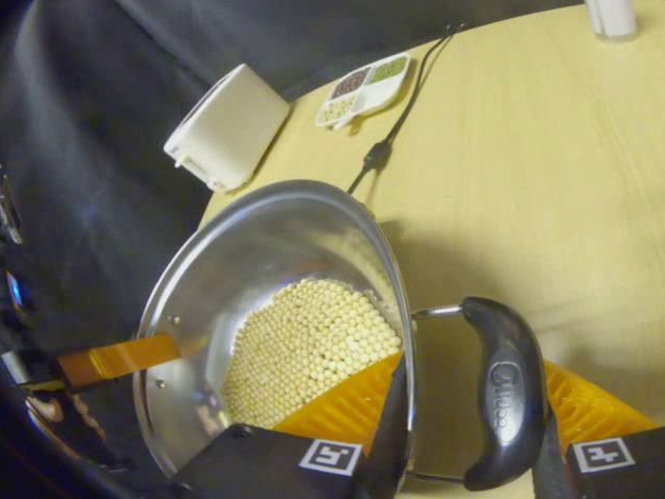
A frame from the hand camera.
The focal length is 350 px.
**Need depth of point 499,425 from the camera. No need to be exact.**
about 8 centimeters

**Checking: how far is point 212,376 from my camera right now? No need to be exact.**
about 27 centimeters

**Farther one, point 543,84 or point 304,72?**
point 304,72

